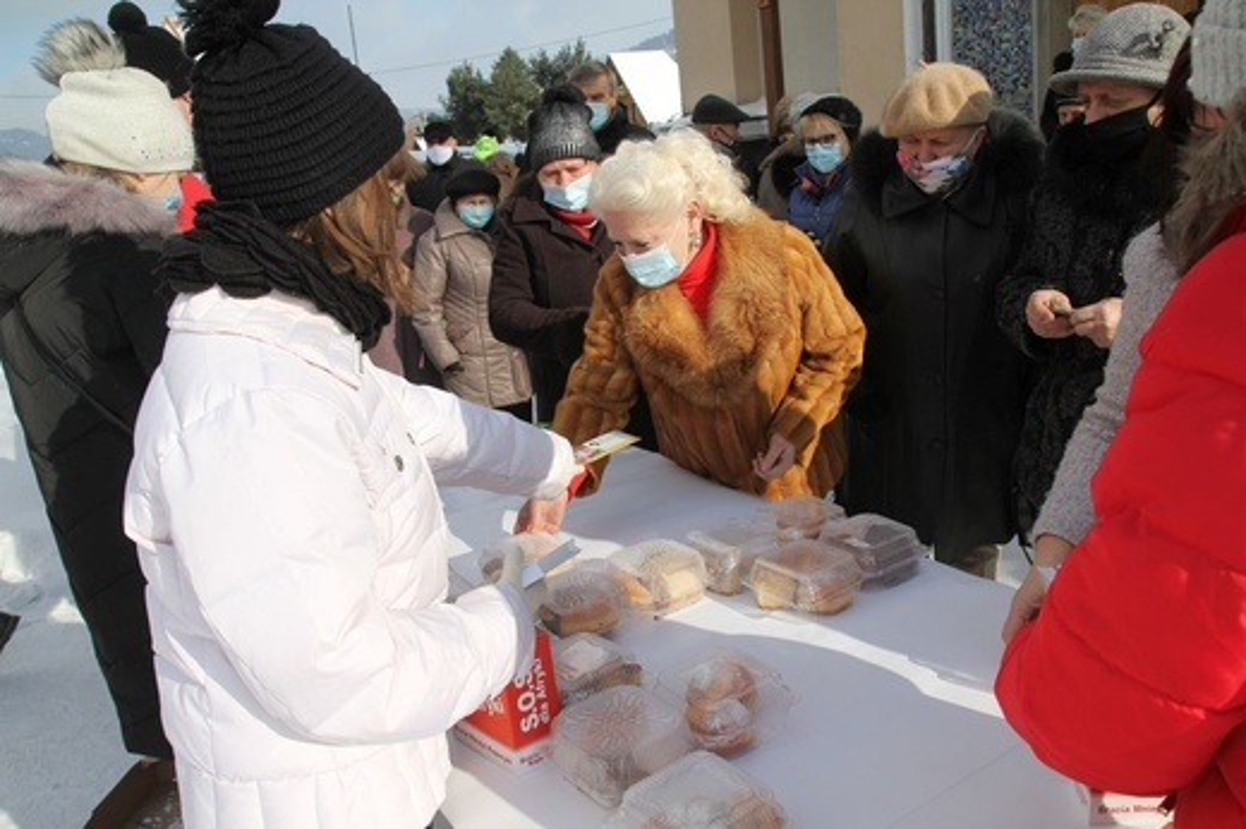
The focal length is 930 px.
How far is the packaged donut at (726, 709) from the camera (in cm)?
130.9
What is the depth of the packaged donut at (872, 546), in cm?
168.0
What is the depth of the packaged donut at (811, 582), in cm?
161.7
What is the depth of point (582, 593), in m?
1.60
